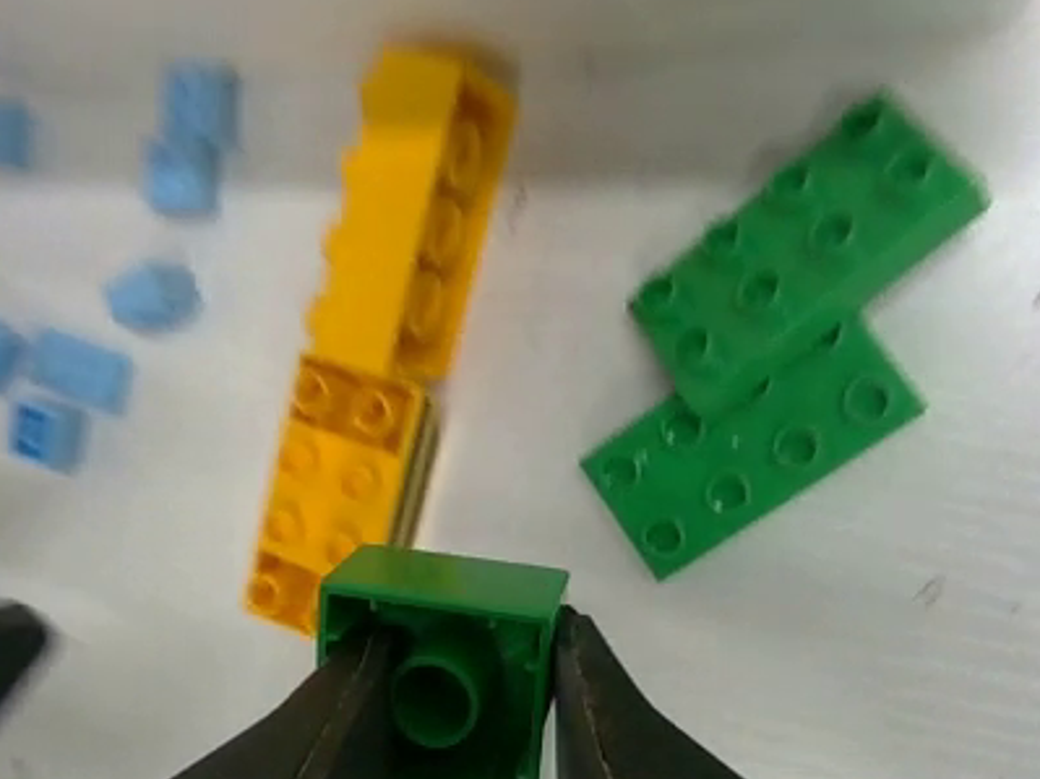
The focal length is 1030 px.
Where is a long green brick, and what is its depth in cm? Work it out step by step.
Location: (684, 480)
Endpoints: (618, 519), (882, 351)
Span in pixels = √((882 - 618)² + (519 - 351)²) = 313 px
True span ≈ 6.2 cm
Depth = focal length × true span / span in pixels = 1030 × 6.2 / 313 = 20.4 cm
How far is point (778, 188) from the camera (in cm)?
19.8
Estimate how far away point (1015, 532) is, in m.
0.200
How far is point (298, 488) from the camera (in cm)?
23.5
